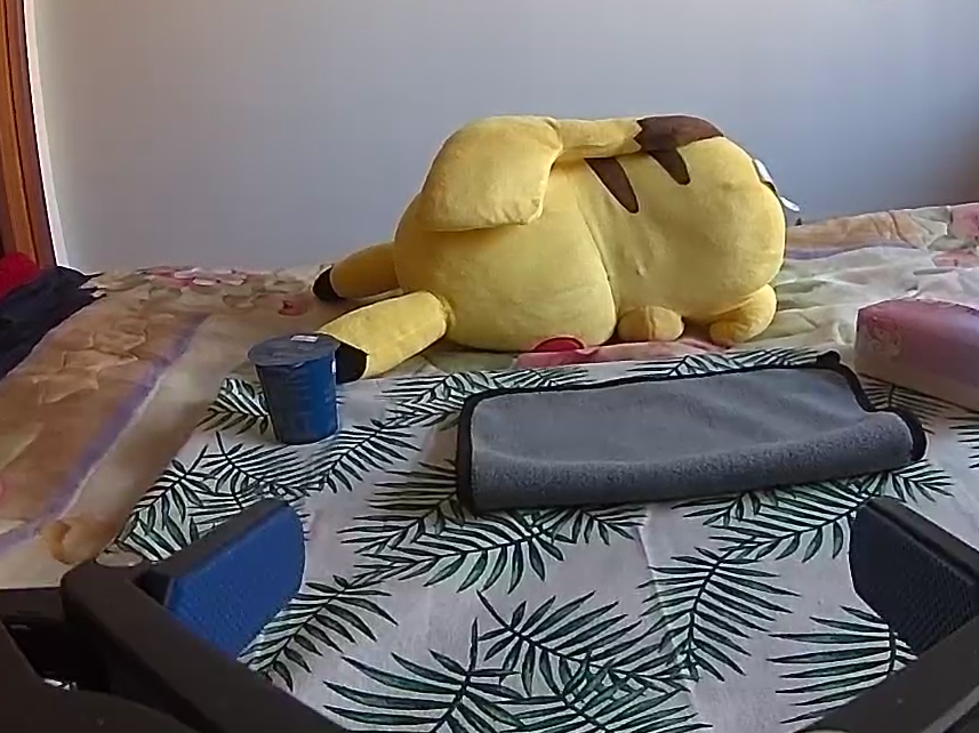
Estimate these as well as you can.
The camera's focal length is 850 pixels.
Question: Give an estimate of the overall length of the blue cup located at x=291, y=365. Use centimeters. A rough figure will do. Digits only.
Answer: 8

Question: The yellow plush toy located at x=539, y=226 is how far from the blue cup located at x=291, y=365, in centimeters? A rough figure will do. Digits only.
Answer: 29

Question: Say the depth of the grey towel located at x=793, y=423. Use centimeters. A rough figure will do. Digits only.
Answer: 56

